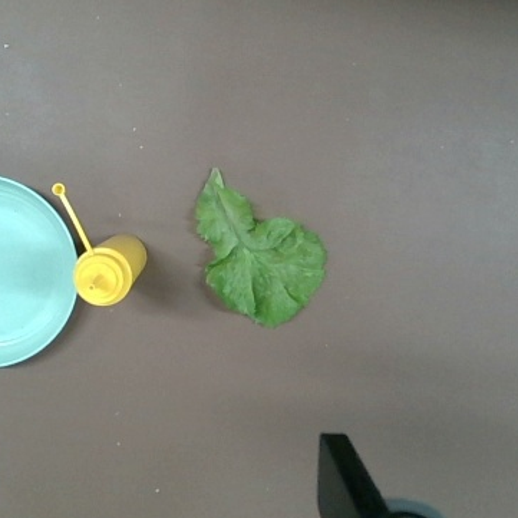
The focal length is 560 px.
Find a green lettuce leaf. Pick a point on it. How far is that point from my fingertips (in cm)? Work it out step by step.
Where the fingertips would meet: pixel (160, 445), depth ~ 16.4 cm
Green lettuce leaf: pixel (266, 273), depth ~ 57.3 cm
Ahead = object depth - fingertip depth = 57.3 - 16.4 = 40.9 cm
Right of the fingertips ~ 8.2 cm
Down from the fingertips ~ -2.9 cm
Total distance = sqrt(ahead**2 + right**2 + down**2) = sqrt(40.9**2 + 8.2**2 + (-2.9)**2) = 41.8 cm
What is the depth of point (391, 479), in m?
0.61
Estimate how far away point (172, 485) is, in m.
0.61
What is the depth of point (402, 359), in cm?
59.6
